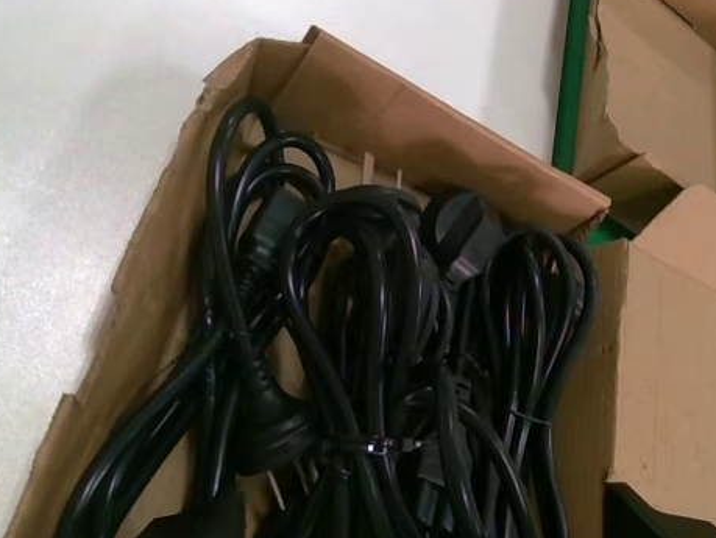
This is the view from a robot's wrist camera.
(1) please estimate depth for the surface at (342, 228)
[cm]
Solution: roughly 24 centimeters
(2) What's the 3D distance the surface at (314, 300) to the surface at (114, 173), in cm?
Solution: roughly 10 centimeters
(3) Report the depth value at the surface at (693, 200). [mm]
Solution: roughly 323 millimeters
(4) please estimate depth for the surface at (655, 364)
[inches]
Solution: roughly 12 inches
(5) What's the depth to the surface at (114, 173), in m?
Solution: roughly 0.26 meters
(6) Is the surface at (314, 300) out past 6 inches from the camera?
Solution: yes
